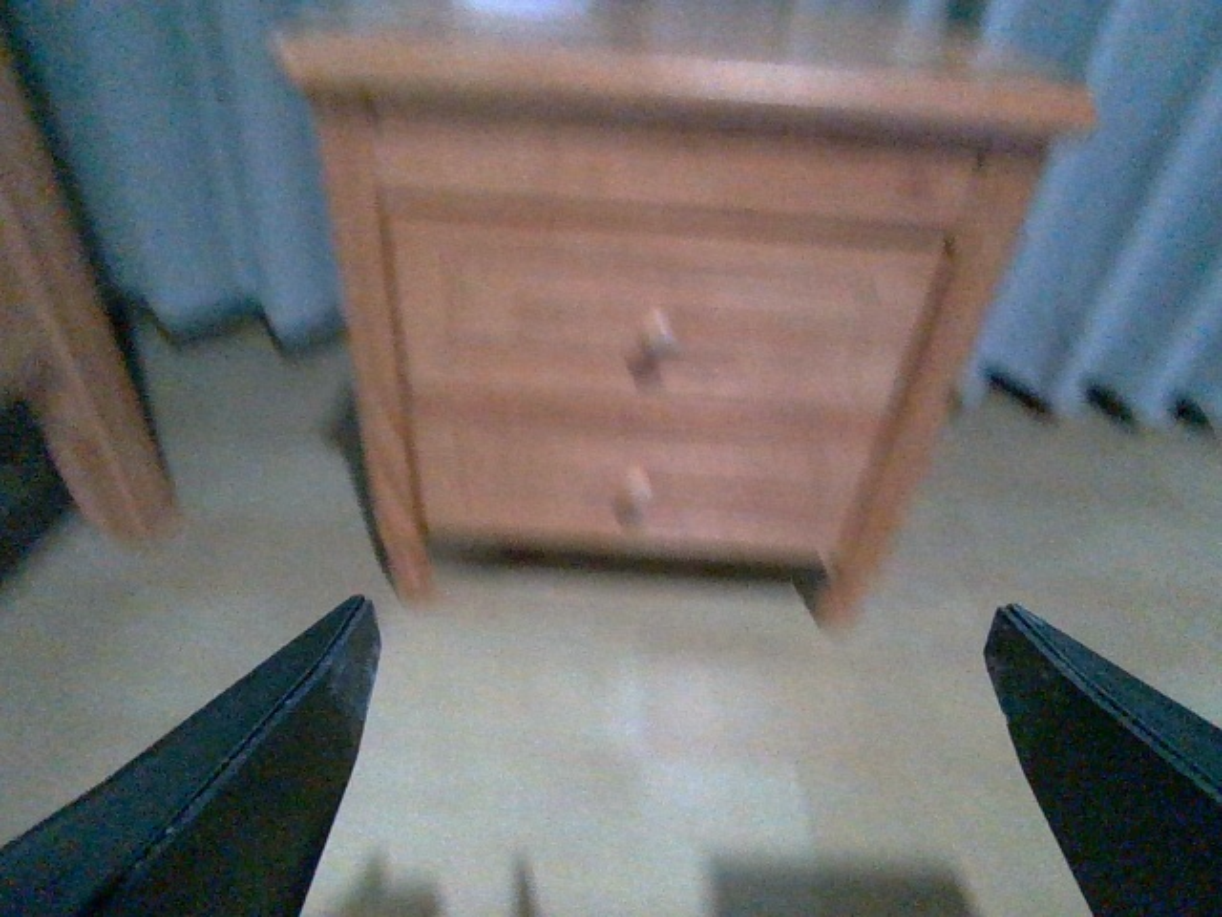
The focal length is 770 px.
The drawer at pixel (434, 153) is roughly 4.6cm across.
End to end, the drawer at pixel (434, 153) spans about 36.6cm.
